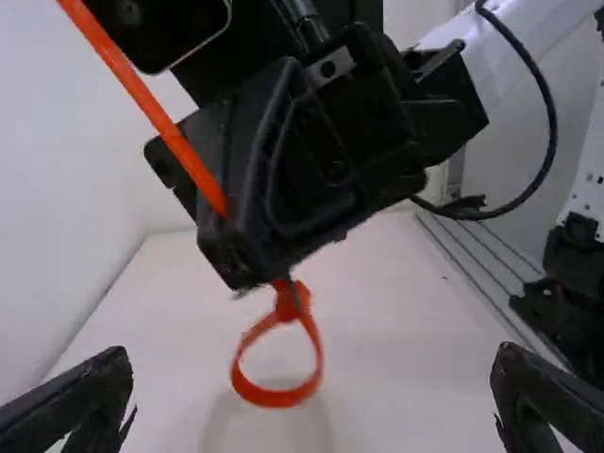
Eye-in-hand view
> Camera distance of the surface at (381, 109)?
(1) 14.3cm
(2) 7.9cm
(1) 14.3cm
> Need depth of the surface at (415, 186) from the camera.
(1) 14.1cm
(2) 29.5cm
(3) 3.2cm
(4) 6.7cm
(1) 14.1cm
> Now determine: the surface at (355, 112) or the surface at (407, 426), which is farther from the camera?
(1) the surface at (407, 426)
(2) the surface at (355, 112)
(1) the surface at (407, 426)
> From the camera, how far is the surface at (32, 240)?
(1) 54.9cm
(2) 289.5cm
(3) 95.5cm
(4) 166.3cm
(1) 54.9cm
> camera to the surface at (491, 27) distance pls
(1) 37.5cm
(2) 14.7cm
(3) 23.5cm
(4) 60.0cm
(3) 23.5cm
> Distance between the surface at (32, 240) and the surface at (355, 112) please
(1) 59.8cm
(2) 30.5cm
(1) 59.8cm
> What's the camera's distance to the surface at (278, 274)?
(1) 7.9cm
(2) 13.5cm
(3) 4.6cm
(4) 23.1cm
(1) 7.9cm
